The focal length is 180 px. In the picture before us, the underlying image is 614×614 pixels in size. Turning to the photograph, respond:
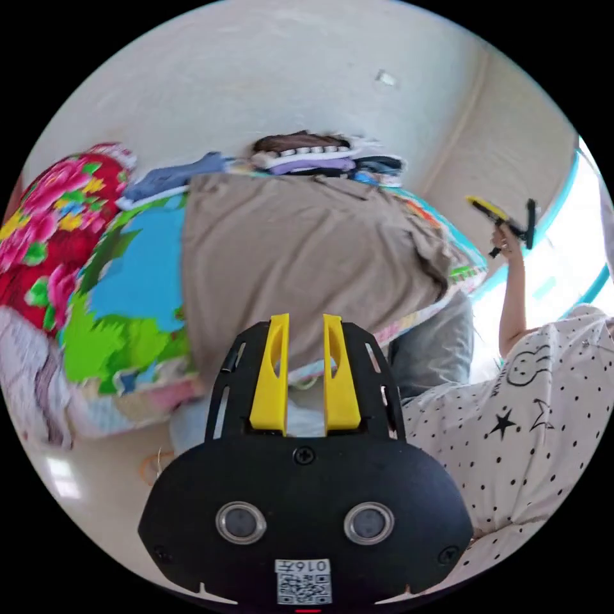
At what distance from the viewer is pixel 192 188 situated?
1.384 ft

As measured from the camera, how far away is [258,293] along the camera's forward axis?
289 millimetres

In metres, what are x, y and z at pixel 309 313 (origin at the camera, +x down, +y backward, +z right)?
(0.002, -0.293, 0.002)

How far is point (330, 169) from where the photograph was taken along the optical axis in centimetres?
66.9

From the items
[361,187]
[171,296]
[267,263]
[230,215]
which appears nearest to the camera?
[171,296]

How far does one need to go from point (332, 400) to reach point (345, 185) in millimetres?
813

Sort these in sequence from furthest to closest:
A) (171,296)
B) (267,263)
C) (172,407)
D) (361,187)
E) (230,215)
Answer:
(361,187)
(230,215)
(267,263)
(171,296)
(172,407)

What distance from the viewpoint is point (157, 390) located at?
0.644 ft

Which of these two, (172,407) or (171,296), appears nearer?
(172,407)

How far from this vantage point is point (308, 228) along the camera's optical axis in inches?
16.28

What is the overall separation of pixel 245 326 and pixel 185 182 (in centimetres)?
59.2

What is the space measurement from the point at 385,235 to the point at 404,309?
0.863 feet

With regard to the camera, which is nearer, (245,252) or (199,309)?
(199,309)

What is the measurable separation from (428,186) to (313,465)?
2.294 meters

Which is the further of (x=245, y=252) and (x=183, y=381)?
(x=245, y=252)

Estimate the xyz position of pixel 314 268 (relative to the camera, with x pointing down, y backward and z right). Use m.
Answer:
(-0.086, -0.343, 0.011)

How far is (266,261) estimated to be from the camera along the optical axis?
1.085 feet

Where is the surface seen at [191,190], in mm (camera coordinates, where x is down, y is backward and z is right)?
(-389, -420, -373)

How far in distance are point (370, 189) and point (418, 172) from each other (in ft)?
3.939

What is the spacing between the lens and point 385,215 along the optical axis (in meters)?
0.561

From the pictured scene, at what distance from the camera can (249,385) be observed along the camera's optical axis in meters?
0.073

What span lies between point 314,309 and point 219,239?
0.252m

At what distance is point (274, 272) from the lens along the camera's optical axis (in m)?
0.319
